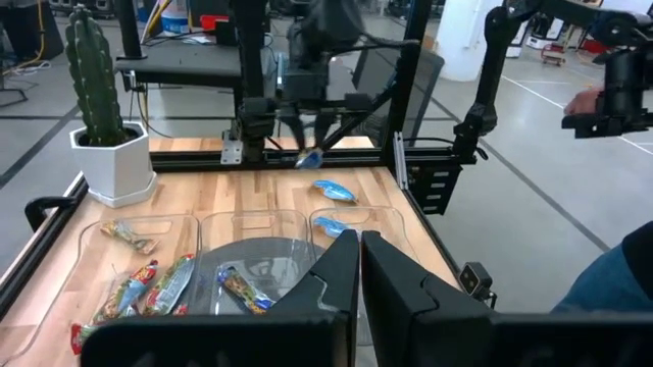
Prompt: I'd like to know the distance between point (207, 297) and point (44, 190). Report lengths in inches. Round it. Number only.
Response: 86

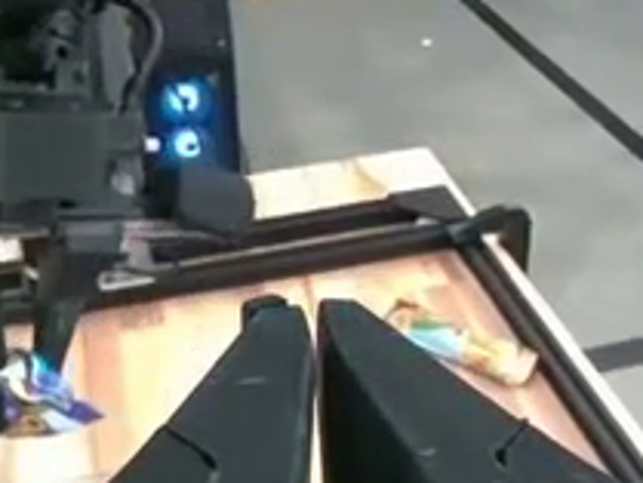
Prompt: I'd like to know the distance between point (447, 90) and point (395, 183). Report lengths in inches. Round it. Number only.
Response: 87

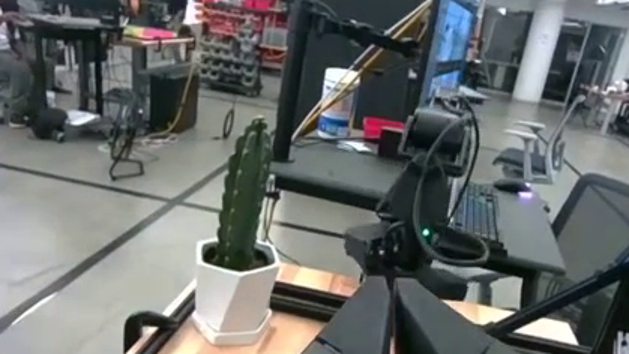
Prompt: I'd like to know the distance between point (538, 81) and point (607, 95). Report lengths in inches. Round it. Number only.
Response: 26

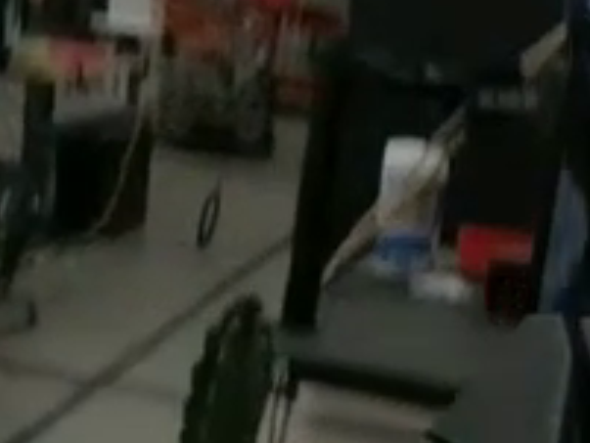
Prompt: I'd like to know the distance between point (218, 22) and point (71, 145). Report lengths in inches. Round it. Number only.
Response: 43

